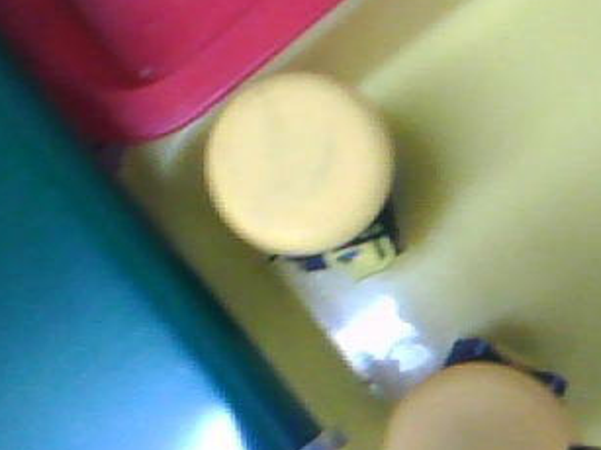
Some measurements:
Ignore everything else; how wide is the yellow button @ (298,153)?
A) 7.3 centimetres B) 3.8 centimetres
B)
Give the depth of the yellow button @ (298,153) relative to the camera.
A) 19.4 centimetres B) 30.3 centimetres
A)
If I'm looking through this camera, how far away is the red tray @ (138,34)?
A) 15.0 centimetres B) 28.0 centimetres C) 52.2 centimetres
B)
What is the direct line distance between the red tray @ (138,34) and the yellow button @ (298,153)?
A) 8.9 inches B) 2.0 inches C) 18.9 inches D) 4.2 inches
D)
